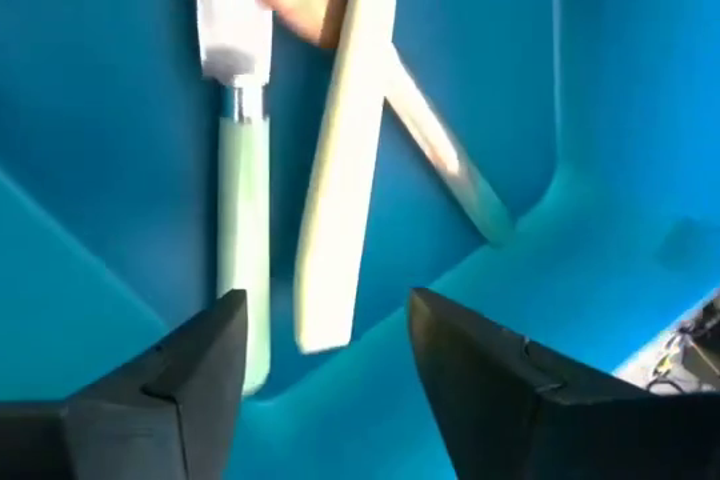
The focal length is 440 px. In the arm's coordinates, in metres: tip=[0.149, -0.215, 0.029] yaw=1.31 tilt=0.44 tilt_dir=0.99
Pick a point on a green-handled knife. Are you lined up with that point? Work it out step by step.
Green-handled knife: at (234, 200)
Spot straight below the gripper: (300, 267)
Offset right in the image: about -0.016 m
Offset up in the image: about 0.020 m
Image right, in the arm's axes = (cos(yaw), sin(yaw)) = (cos(1.31), sin(1.31)) = (0.258, 0.966)
Image up, in the arm's axes = (-sin(yaw), cos(yaw)) = (-0.966, 0.258)
Move = offset right * image right + offset up * image up = -0.016 * (0.258, 0.966) + 0.020 * (-0.966, 0.258) = (-0.023, -0.010) m
Goal = tip + move = (0.149, -0.215) + (-0.023, -0.010) = (0.126, -0.225) m
Length of the move = sqrt((-0.023)^2 + (-0.010)^2) = 0.025 m
Lined up (within 0.02 m)? 0.025 >= 0.02, so no
